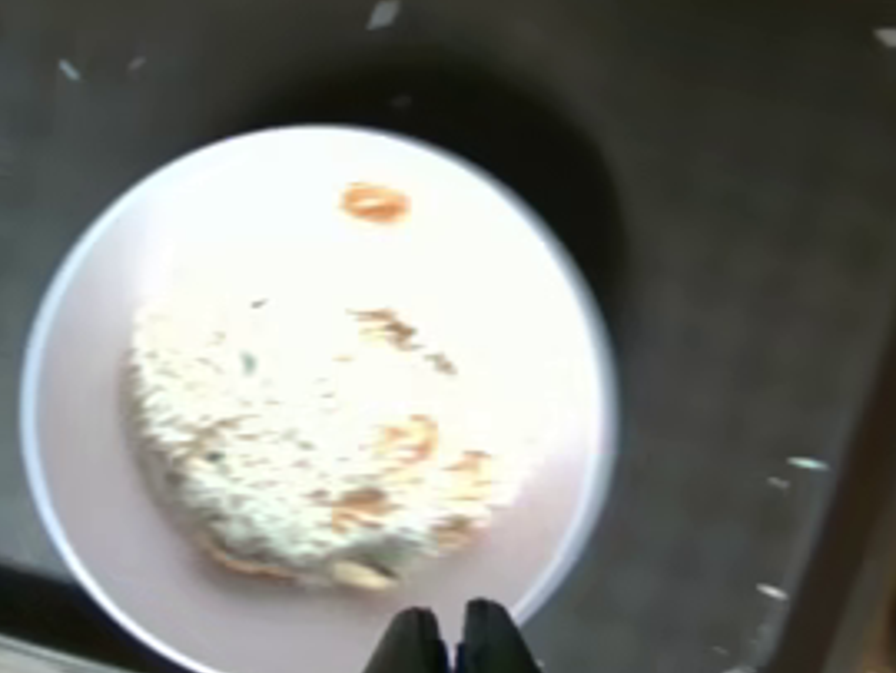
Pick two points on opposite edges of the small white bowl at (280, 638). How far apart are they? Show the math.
True size ~ 13.4 cm
Edge pixels: (41, 516), (588, 293)
Apparent size = sqrt((588 - 41)**2 + (516 - 293)**2) = 591 px
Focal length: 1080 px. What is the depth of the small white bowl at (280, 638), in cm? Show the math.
Depth = focal length * true size / apparent size = 1080 * 13.4 / 591 = 24.5 cm
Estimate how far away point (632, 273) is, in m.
0.265
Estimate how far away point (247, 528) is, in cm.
25.3
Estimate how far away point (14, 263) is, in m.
0.260
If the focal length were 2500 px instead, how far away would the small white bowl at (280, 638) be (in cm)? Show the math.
Depth = focal length * true size / apparent size = 2500 * 13.4 / 591 = 56.7 cm
